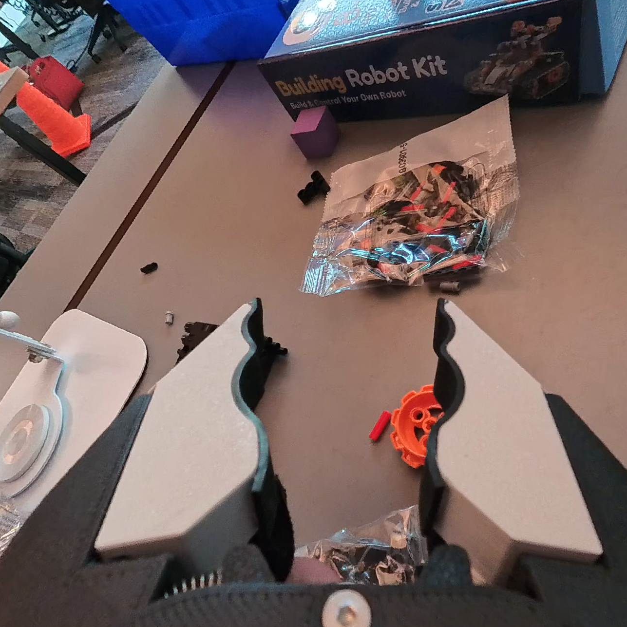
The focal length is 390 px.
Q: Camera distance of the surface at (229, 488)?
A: 68 millimeters.
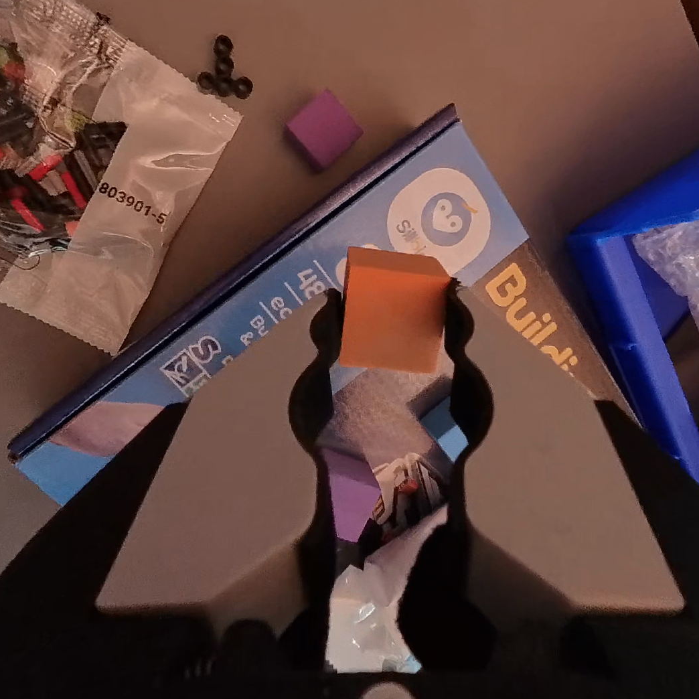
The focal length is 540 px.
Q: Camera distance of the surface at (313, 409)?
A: 102 millimeters.
